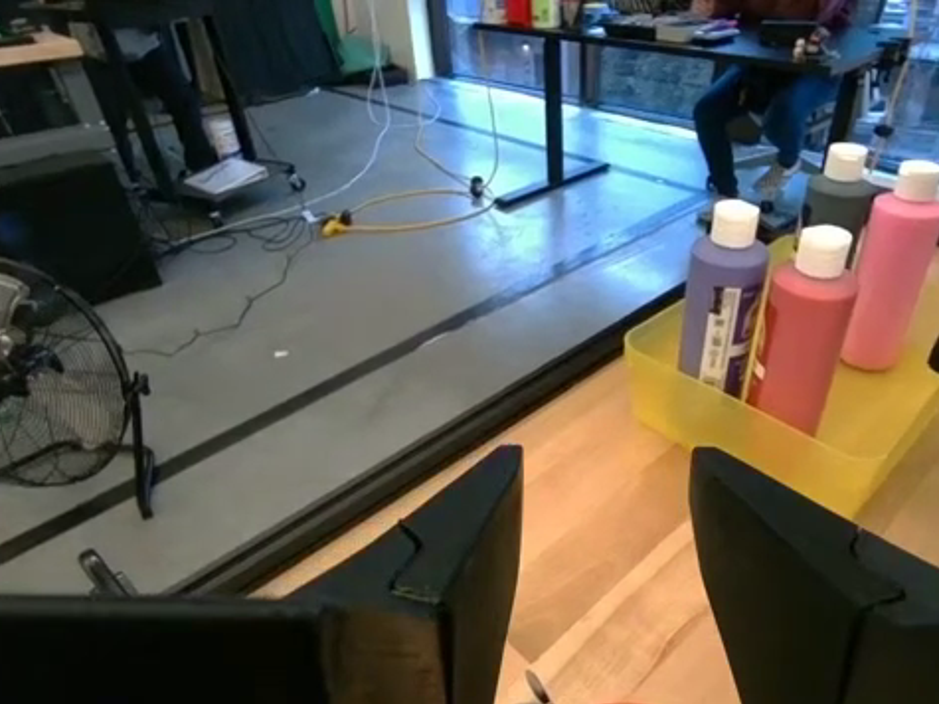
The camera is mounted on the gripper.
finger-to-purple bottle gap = 32 centimetres
